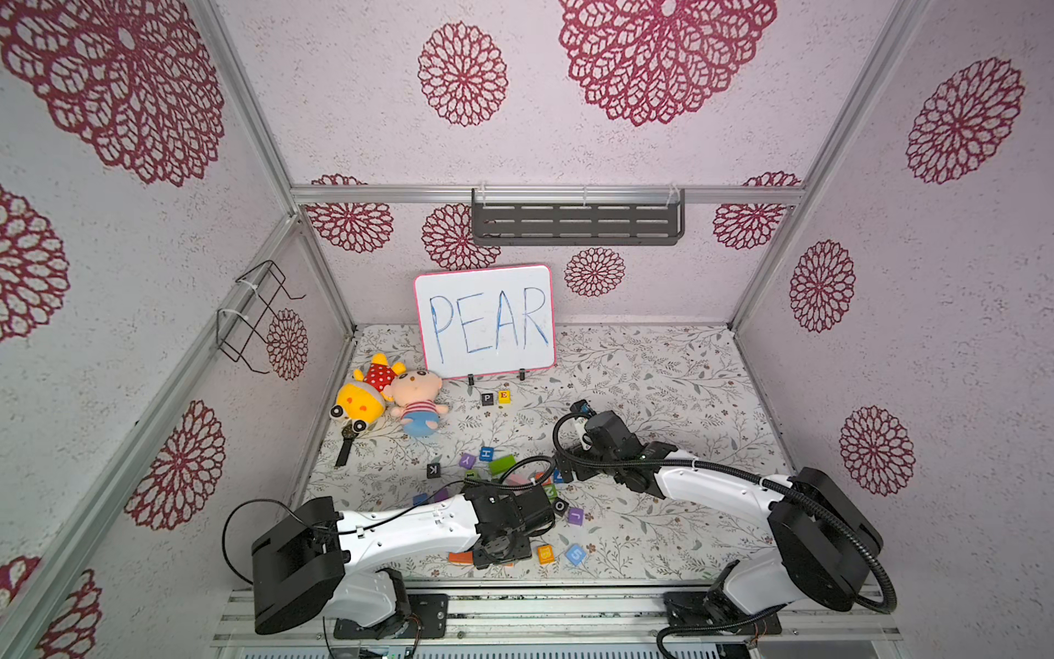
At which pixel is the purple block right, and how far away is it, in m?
(577, 516), 0.867 m
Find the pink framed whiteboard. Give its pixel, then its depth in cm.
(487, 320), 106.2 cm
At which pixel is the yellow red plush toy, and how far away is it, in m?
(362, 401), 0.984 m
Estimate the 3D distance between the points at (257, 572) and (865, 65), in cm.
125.8
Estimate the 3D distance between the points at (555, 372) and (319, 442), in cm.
62.8
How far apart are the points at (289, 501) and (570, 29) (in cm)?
113.1
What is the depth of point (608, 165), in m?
0.915
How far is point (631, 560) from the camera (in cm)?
82.1
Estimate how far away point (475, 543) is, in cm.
55.3
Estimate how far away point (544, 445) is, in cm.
98.8
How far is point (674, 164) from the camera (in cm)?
91.7
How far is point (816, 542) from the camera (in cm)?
43.6
